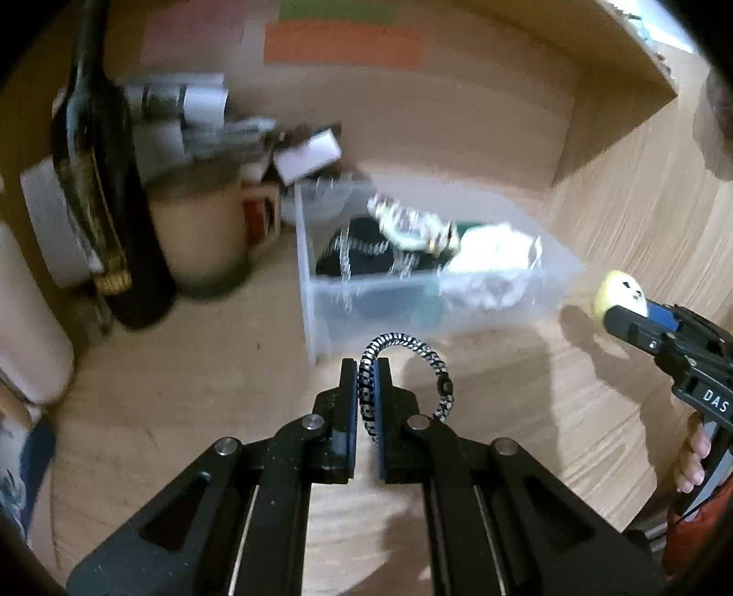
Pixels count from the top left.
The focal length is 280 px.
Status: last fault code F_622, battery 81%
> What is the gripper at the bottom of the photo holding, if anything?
It is holding a black and white patterned loop between its jaws.
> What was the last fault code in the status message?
F_622
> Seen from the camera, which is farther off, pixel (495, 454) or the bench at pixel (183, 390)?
The bench at pixel (183, 390).
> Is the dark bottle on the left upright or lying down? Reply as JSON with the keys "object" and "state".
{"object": "dark bottle", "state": "upright"}
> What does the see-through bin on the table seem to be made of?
It seems to be made of clear plastic.
